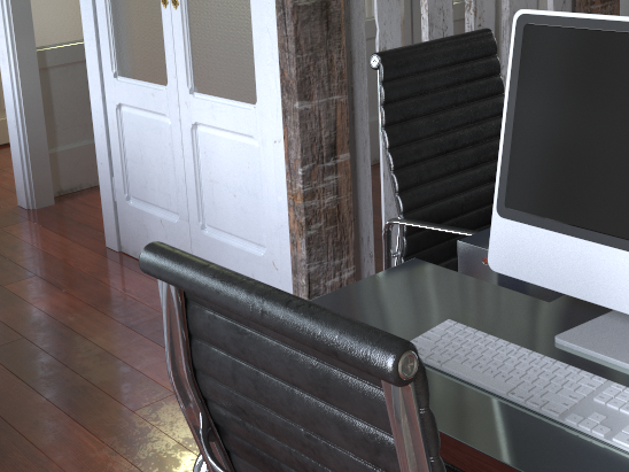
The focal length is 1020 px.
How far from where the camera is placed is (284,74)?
260 cm

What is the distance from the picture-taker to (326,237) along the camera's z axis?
2770 mm

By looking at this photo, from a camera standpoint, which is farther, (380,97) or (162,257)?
(380,97)

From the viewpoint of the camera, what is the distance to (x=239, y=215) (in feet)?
11.2

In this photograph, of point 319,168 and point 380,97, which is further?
point 319,168

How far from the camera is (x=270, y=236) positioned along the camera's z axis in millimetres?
3304

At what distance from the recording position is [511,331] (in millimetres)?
1622

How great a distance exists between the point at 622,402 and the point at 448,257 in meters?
1.15

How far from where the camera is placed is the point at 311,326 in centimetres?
101

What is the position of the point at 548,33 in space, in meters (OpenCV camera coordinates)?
(0.35, -0.31, 1.53)

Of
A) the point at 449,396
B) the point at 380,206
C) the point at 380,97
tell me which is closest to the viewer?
the point at 449,396

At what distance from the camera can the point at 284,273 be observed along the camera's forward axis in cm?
328

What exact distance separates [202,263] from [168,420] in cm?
179

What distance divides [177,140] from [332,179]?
39.9 inches

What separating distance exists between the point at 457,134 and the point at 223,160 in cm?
111

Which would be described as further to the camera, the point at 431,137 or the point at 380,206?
the point at 380,206

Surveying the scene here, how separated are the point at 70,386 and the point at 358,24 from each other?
1.37 metres

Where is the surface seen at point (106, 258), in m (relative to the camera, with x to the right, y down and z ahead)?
(-0.83, 0.09, 4.04)

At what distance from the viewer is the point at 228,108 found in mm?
3288

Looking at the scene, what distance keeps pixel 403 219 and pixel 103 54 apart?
191 centimetres

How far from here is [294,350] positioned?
3.67 ft

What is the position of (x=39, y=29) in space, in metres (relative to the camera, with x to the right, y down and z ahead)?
(-1.28, -0.96, 4.59)

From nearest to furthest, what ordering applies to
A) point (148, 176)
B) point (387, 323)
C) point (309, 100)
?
1. point (387, 323)
2. point (309, 100)
3. point (148, 176)
